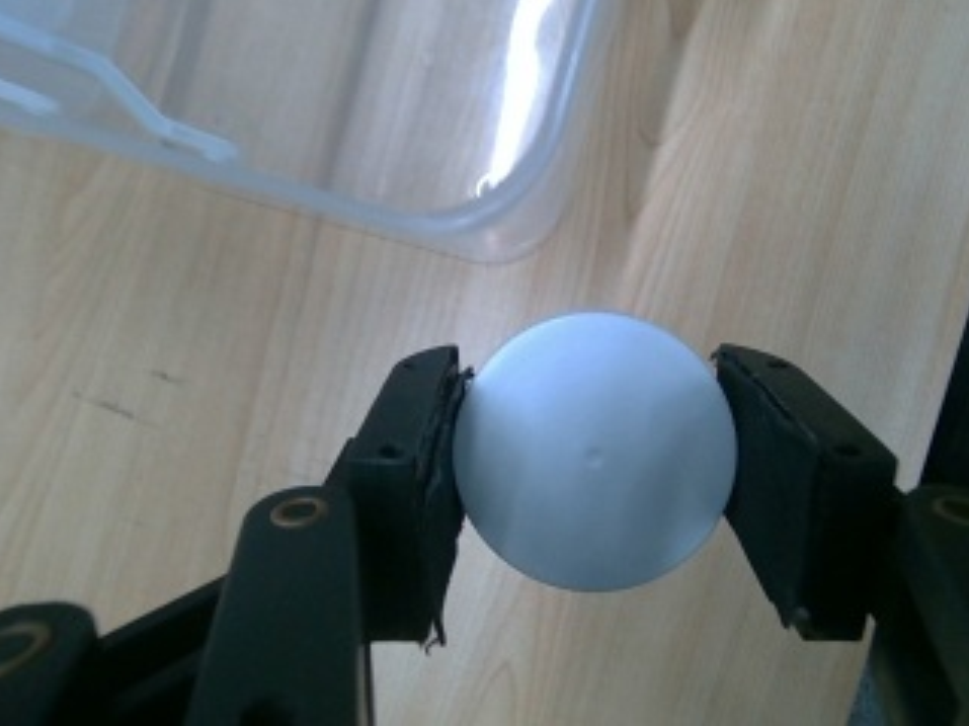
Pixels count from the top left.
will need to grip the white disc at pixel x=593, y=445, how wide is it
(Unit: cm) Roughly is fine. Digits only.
4
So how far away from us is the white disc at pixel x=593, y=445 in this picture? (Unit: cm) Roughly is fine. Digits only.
8
